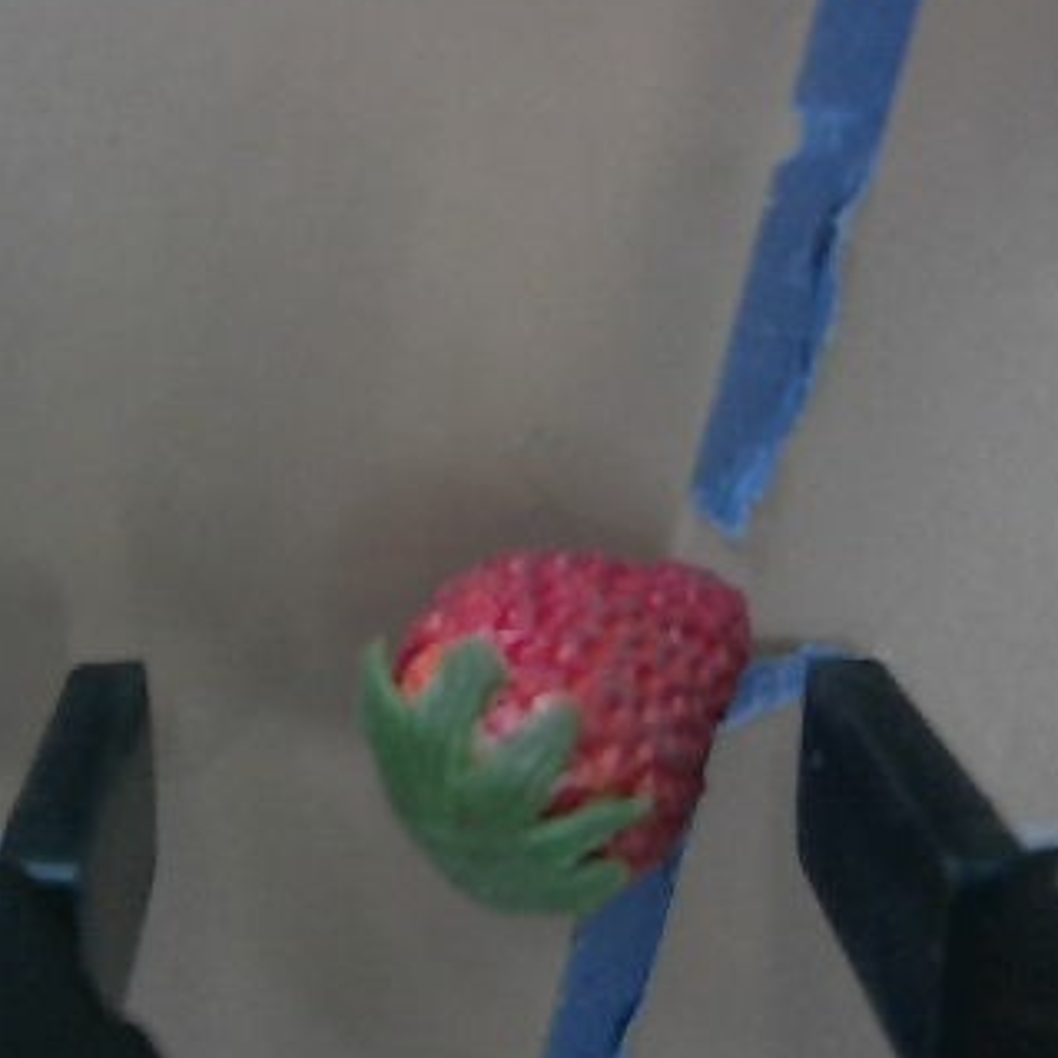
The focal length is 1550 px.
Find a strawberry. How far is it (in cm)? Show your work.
Pixel: (542, 718)
Endpoints: (542, 912), (561, 554)
Span in pixels = √((561 − 542)² + (912 − 554)²) = 359 px
True span ≈ 3.2 cm
Distance = focal length × true span ÷ span in pixels = 1550 × 3.2 ÷ 359 = 13.8 cm
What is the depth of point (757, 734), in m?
0.168
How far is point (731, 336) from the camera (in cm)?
15.5
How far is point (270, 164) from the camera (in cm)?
14.5
